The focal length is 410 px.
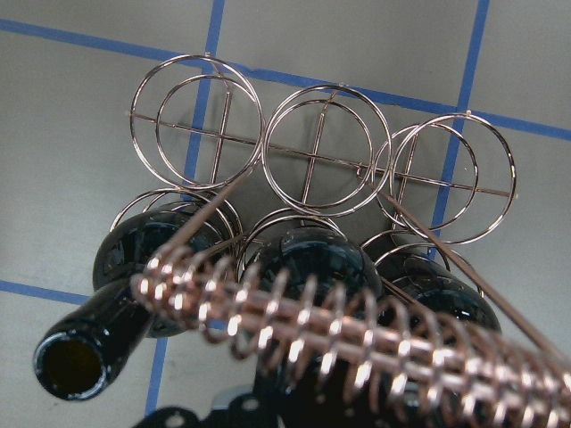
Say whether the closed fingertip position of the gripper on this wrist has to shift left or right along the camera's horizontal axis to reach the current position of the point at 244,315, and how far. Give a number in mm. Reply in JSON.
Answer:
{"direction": "left", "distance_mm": 20}

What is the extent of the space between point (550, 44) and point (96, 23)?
41.3 cm

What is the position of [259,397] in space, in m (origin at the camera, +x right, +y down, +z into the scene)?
(-0.009, 0.052, 0.115)

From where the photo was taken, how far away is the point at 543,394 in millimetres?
84

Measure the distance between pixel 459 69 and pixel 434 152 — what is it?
0.079 meters

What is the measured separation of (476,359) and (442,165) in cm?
32.2

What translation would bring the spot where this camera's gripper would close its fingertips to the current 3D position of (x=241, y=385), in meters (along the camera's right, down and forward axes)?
(-0.059, 0.110, 0.243)

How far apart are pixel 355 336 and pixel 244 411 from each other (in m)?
0.040

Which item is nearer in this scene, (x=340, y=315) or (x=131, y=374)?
(x=340, y=315)

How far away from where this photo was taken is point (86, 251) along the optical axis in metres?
0.388

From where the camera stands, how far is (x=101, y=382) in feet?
0.448

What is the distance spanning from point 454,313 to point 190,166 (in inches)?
10.22

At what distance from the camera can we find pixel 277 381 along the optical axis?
0.126 m

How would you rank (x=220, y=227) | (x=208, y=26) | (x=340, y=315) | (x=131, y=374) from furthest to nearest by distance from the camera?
(x=131, y=374)
(x=208, y=26)
(x=220, y=227)
(x=340, y=315)

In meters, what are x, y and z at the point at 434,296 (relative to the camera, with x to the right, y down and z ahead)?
(0.081, 0.048, 0.232)

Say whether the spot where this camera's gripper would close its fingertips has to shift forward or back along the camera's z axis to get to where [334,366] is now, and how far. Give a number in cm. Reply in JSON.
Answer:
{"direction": "back", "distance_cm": 4.5}

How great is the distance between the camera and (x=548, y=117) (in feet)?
1.255

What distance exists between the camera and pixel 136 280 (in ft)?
0.593

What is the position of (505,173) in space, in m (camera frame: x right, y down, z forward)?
(0.202, -0.036, 0.387)

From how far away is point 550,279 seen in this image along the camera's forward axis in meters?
0.397

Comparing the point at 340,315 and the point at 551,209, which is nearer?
the point at 340,315

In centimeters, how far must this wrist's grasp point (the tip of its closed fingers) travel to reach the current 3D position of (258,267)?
5.7

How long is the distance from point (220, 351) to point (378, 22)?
341 millimetres

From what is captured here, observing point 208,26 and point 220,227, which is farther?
point 208,26

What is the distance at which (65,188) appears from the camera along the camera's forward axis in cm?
38.2

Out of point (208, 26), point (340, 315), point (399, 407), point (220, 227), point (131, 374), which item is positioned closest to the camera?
point (340, 315)

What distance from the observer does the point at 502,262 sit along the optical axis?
1.296 ft
